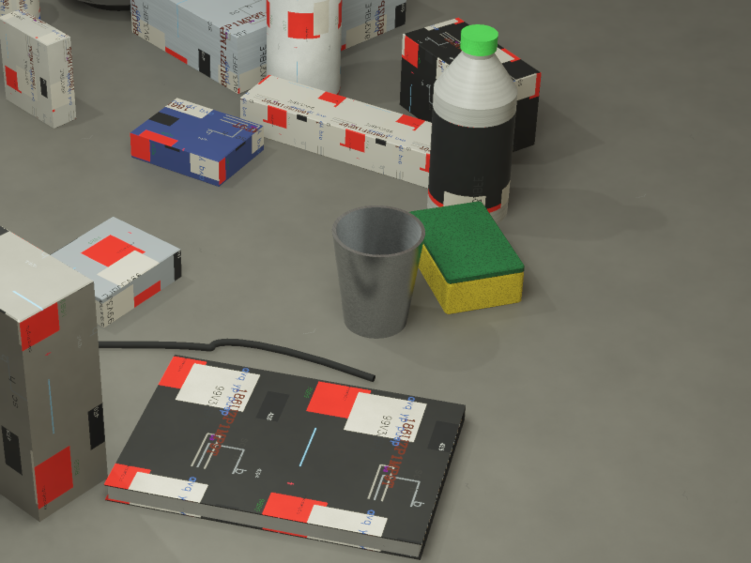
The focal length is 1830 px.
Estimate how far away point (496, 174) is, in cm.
152.6
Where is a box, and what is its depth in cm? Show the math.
Position in the image: (38, 68)
Endpoints: (33, 16), (41, 120)
Apparent span = √((41 - 33)² + (120 - 16)²) = 104 px
True span ≈ 9.4 cm
Distance = focal length · true span / apparent span = 1830 · 9.4 / 104 = 165.4 cm
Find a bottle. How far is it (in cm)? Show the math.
Position in the image: (473, 127)
Endpoints: (467, 202), (480, 24)
Apparent span = √((480 - 467)² + (202 - 24)²) = 178 px
True span ≈ 15.0 cm
Distance = focal length · true span / apparent span = 1830 · 15.0 / 178 = 154.2 cm
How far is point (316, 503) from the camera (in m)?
1.25
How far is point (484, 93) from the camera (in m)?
1.48
